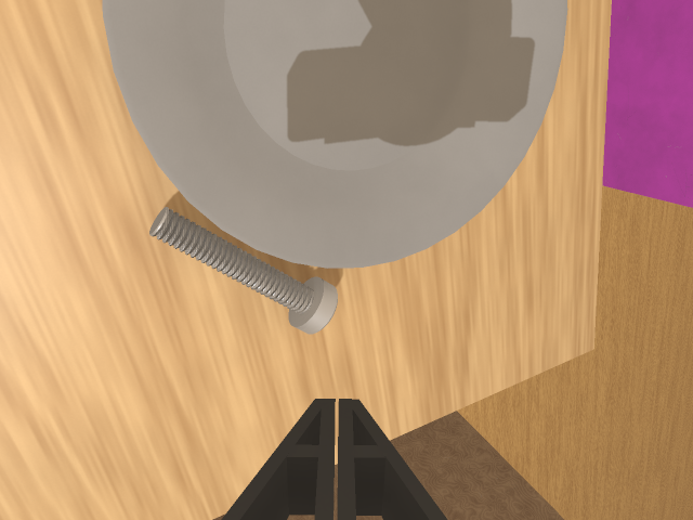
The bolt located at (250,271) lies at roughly twenty-six centimetres from the camera.
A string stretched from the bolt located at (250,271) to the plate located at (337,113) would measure nine centimetres.
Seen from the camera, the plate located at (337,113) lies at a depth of twenty-seven centimetres.
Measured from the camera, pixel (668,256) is one hundred forty-five centimetres away.
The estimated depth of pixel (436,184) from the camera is twenty-nine centimetres.
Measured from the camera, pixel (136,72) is twenty-one centimetres away.
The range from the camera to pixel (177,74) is twenty-two centimetres.
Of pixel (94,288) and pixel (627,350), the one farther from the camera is pixel (627,350).
